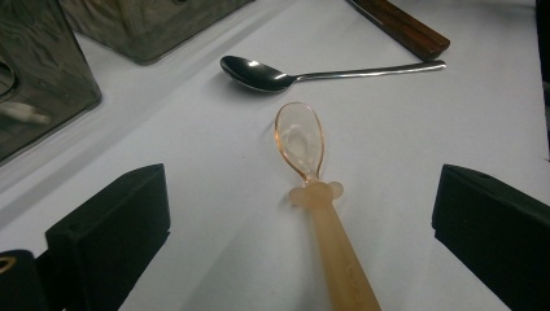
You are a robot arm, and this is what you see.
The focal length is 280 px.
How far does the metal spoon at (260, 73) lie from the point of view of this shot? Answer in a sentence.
I'd say 19.0 cm.
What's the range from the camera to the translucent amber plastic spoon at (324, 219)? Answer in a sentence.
I'd estimate 13.1 cm.
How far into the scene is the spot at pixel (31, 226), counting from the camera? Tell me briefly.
Estimated at 12.6 cm.
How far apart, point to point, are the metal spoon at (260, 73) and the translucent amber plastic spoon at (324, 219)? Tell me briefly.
Around 10.9 cm.
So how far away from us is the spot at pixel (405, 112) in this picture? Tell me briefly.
Roughly 19.6 cm from the viewpoint.
